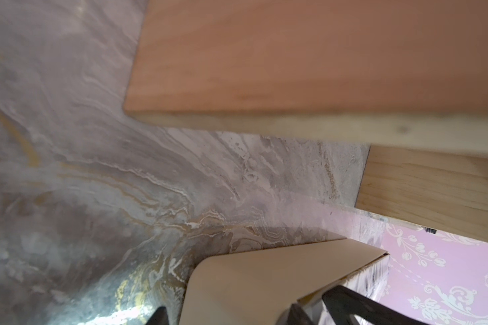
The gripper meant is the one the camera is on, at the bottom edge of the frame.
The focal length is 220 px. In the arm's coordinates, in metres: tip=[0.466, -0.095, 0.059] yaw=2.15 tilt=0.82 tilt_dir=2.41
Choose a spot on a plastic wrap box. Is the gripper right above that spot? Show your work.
Plastic wrap box: pixel (244, 290)
Where the gripper would land: (172, 269)
Offset right in the picture ≈ 0.018 m
Offset up in the picture ≈ -0.002 m
Picture right, in the arm's axes = (cos(yaw), sin(yaw)) = (cos(2.15), sin(2.15)) = (-0.547, 0.837)
Picture up, in the arm's axes = (-sin(yaw), cos(yaw)) = (-0.837, -0.547)
Move = offset right × picture right + offset up × picture up = 0.018 × (-0.547, 0.837) + (-0.002) × (-0.837, -0.547) = (-0.008, 0.016) m
Target = tip + move = (0.466, -0.095) + (-0.008, 0.016) = (0.458, -0.079) m
Distance to move = √((-0.008)² + 0.016²) = 0.018 m
Lined up (within 0.02 m)? 0.018 < 0.02, so yes
